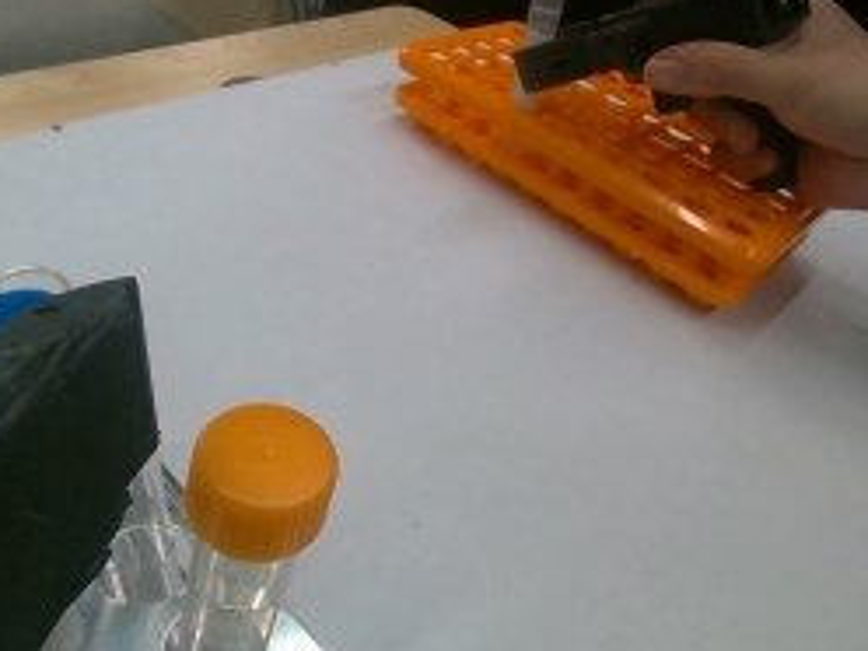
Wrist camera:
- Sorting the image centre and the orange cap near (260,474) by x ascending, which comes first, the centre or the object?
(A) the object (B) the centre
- (A)
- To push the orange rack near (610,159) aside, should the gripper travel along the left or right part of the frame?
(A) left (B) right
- (B)
